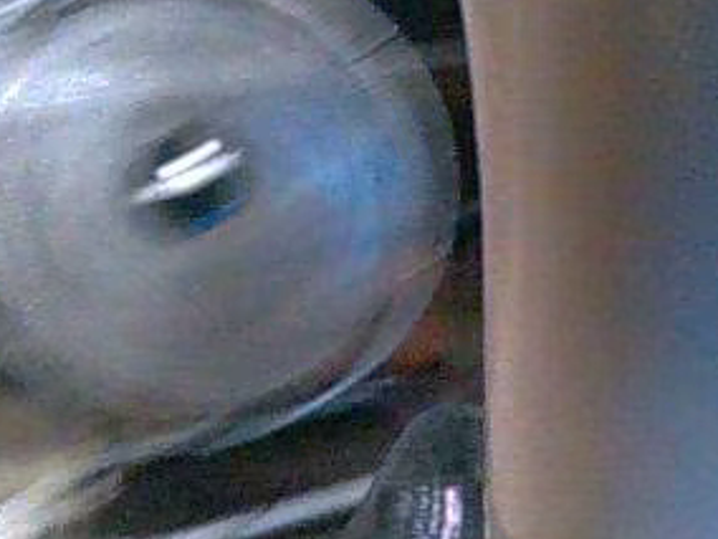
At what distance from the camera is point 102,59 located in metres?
0.918

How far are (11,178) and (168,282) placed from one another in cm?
14.6

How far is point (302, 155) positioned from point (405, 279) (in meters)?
0.142

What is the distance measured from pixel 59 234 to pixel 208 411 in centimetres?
18.9

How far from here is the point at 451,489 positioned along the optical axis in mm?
69

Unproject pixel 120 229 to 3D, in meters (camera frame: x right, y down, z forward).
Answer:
(-0.195, -0.031, 0.896)

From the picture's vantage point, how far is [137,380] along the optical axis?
2.951 feet

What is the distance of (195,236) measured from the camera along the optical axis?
90.5 centimetres

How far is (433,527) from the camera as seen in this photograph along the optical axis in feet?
0.216

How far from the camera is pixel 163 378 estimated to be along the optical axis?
2.964ft

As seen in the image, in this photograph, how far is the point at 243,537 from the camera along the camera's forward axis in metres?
0.932

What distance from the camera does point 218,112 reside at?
92.6 cm

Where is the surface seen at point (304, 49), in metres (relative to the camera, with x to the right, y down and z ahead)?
(-0.046, -0.195, 0.957)

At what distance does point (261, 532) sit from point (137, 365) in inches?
7.39
